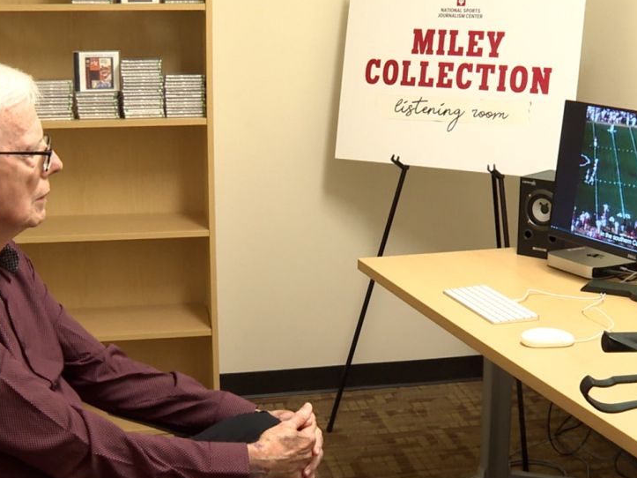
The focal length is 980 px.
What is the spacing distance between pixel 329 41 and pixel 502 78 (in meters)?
0.69

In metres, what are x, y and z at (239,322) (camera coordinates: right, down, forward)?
(-0.30, 0.32, 3.73)

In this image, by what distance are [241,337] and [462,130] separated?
1.16 metres

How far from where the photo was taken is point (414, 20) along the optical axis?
3.34 m

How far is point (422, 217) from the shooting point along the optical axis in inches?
150

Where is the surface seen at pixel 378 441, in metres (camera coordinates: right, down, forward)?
(0.21, 0.70, 3.40)

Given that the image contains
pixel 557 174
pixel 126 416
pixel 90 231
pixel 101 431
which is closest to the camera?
pixel 101 431

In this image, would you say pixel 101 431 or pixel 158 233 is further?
pixel 158 233

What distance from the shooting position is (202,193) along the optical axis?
3489mm

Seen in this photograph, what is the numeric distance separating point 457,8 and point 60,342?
189 cm

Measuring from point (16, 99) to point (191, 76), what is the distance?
1.48 metres

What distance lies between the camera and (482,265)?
2.81 m

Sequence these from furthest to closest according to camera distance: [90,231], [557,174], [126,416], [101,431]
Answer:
[90,231]
[557,174]
[126,416]
[101,431]

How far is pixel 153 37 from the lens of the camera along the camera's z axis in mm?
3344

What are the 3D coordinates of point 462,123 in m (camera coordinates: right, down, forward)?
(0.48, -0.39, 3.29)

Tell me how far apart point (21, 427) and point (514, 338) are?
42.5 inches

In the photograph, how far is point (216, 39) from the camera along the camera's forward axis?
137 inches

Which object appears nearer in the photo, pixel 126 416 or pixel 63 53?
pixel 126 416

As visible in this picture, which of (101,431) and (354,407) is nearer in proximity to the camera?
(101,431)

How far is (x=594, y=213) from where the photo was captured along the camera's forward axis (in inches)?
101

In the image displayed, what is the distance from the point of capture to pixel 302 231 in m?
3.72

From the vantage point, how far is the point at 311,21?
11.7ft

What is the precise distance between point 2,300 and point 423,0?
203 cm
